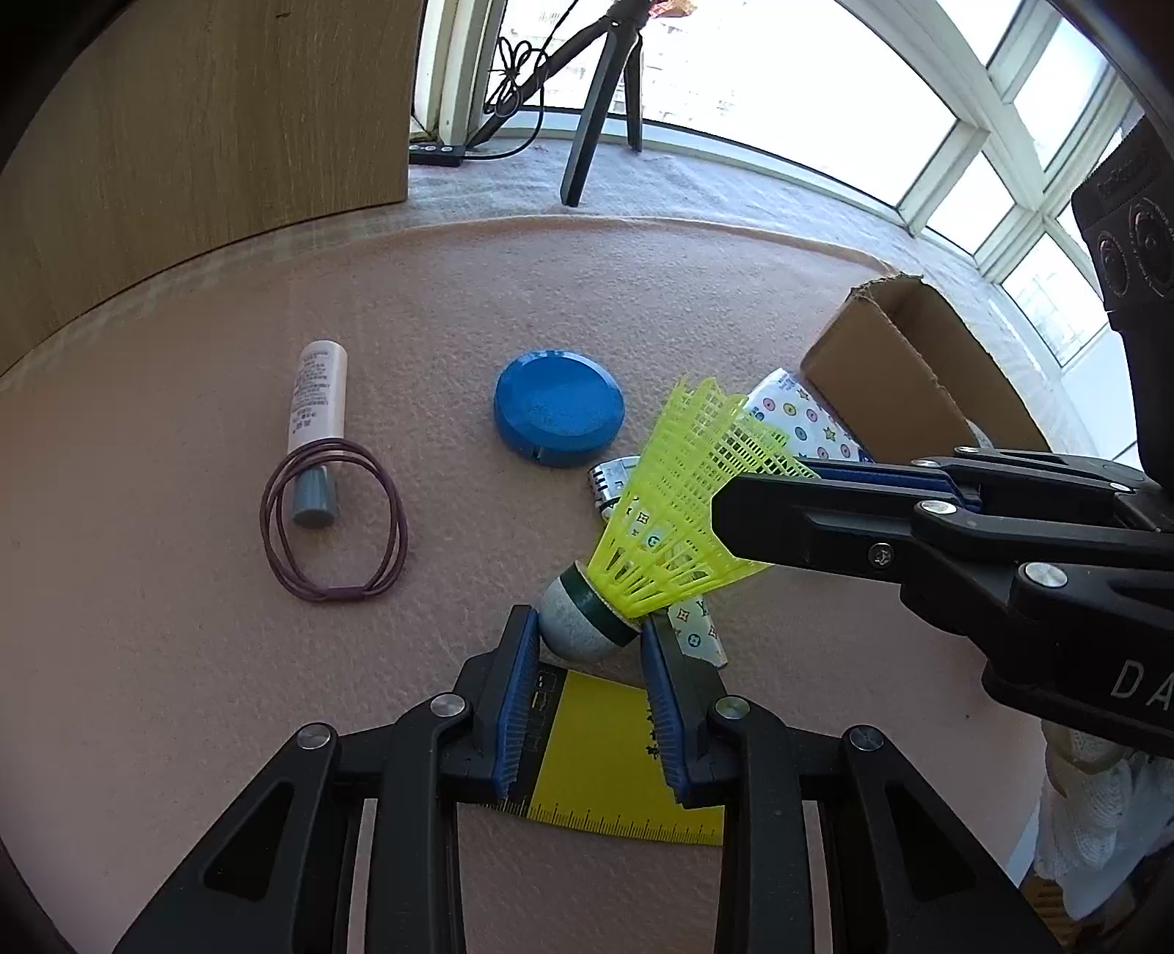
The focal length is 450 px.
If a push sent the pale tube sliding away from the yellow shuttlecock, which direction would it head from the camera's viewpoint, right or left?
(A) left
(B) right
(A) left
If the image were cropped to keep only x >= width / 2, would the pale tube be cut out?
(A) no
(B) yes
(B) yes
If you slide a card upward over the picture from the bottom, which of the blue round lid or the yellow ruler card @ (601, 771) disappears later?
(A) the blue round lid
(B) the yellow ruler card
(A) the blue round lid
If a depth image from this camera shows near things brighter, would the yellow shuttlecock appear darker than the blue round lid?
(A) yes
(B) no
(B) no
